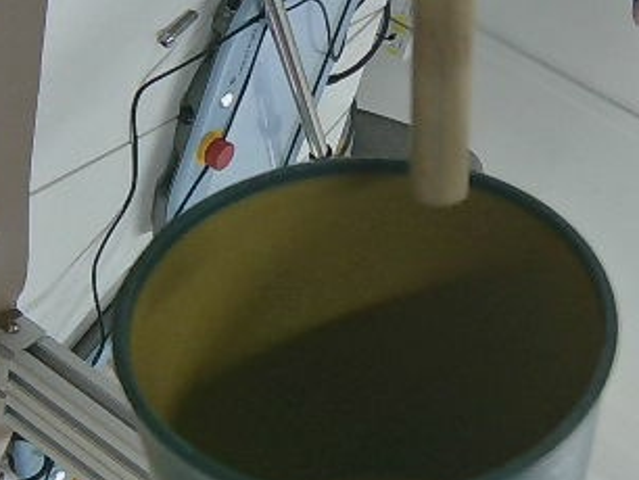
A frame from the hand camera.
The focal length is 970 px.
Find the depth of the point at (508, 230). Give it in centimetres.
about 17.4 centimetres
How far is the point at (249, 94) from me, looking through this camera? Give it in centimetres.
about 90.5 centimetres
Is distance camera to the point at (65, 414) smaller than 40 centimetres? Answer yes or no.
no
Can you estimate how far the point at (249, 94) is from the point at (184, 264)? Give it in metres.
about 0.743 metres
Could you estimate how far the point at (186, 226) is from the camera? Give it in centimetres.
about 17.4 centimetres
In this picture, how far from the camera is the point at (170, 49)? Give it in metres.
about 0.810 metres
